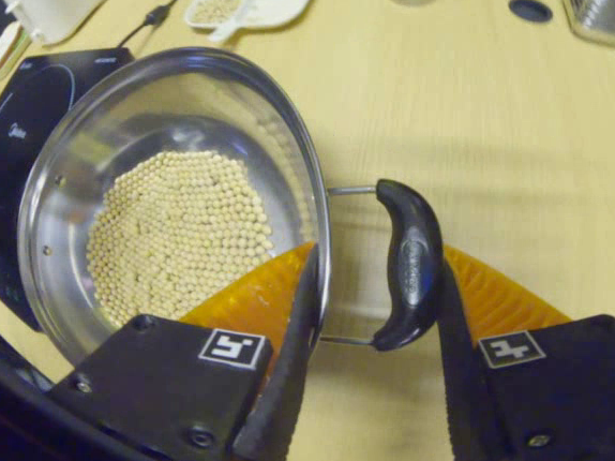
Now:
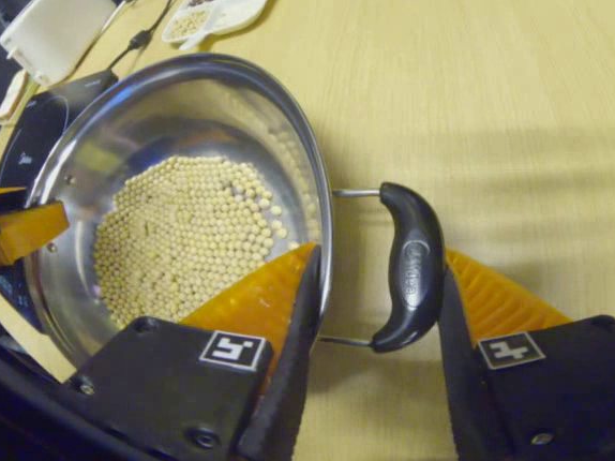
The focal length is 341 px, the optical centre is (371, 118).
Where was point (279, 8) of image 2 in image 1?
[315, 12]
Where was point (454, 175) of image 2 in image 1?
[478, 214]
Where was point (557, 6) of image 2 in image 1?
[583, 63]
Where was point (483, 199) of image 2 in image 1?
[500, 239]
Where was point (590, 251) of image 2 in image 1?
[578, 289]
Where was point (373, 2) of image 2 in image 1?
[413, 27]
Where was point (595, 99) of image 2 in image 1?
[602, 159]
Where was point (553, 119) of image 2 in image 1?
[566, 173]
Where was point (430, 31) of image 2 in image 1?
[467, 69]
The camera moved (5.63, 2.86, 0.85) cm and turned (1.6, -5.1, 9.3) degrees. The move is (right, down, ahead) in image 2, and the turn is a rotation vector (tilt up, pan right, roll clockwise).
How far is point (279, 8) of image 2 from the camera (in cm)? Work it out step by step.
Same point in image 1: (315, 12)
Lens distortion: too large to triangulate
Depth by eye ≈ 37.9 cm
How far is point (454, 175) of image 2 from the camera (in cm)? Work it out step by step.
Same point in image 1: (478, 214)
Lens distortion: too large to triangulate
Depth by eye ≈ 21.0 cm
